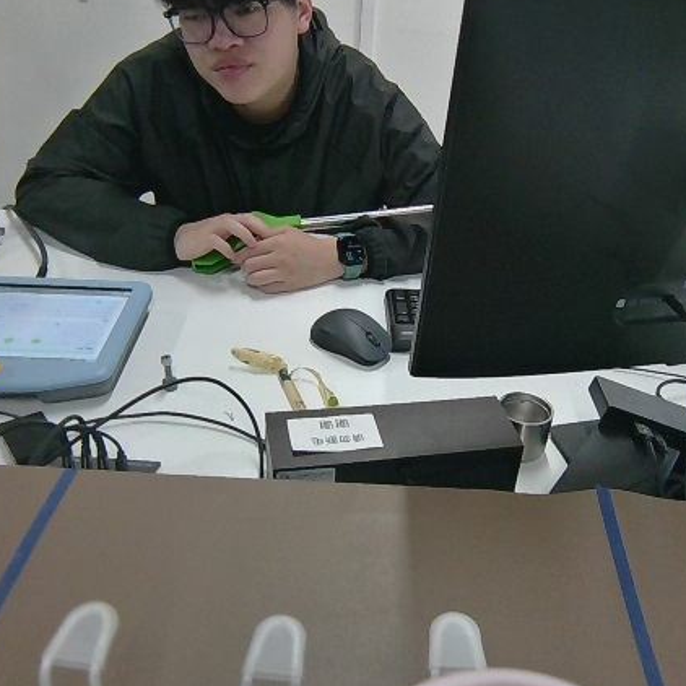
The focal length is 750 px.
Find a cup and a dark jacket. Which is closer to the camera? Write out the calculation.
Cup: pixel (530, 413), depth ~ 78.5 cm
Dark jacket: pixel (353, 148), depth ~ 111.2 cm
Comparison: 78.5 < 111.2
Answer: cup
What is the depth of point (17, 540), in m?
0.492
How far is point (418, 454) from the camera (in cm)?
66.2
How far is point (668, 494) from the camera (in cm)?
70.4
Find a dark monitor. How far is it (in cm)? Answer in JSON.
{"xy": [625, 119], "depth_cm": 53.9}
